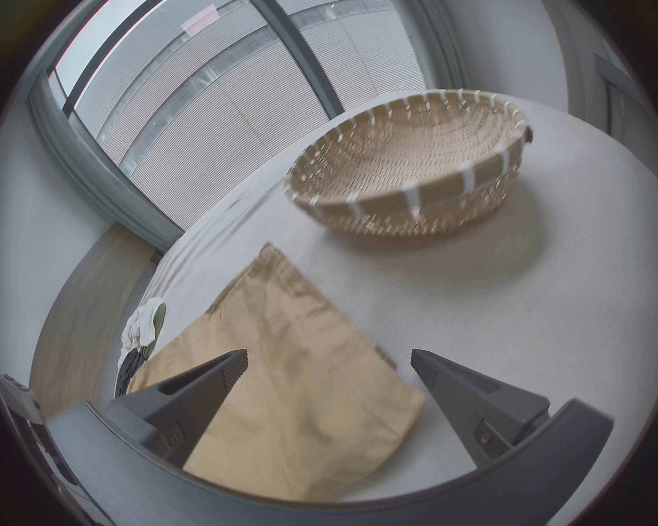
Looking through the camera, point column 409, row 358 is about 100mm away.
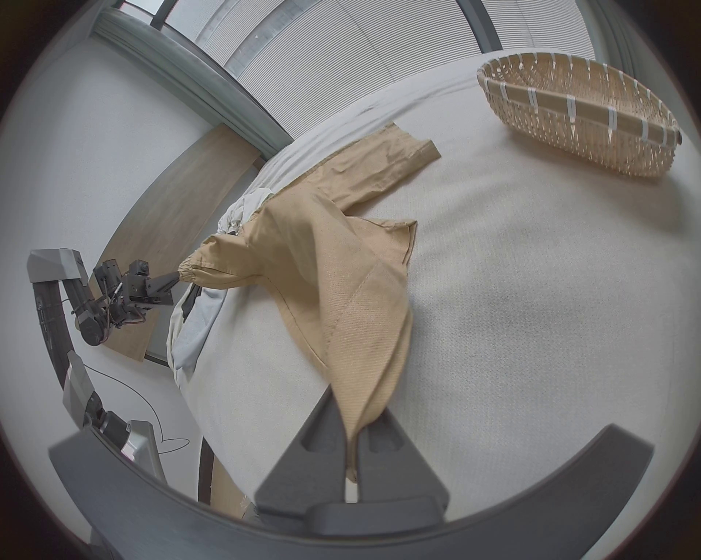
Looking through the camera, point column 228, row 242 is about 239mm away.
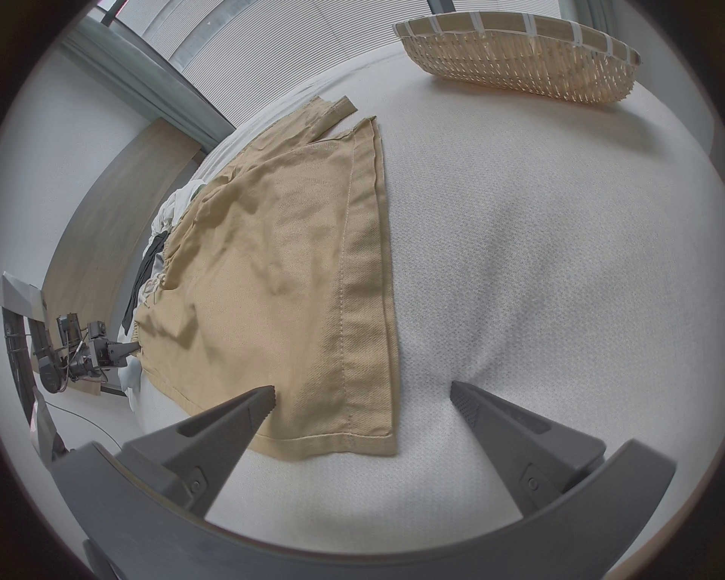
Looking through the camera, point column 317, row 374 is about 89mm away.
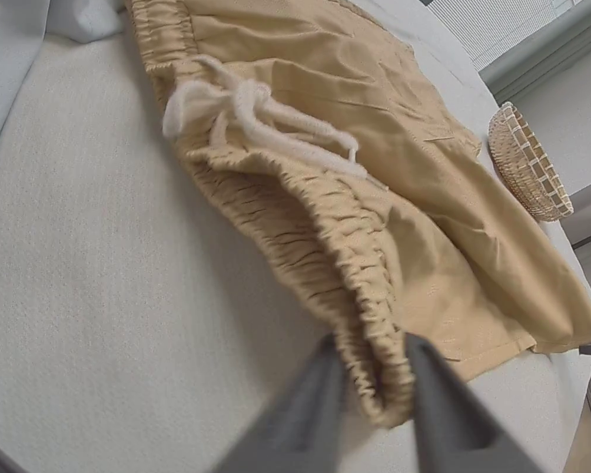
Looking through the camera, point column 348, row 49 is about 165mm away.
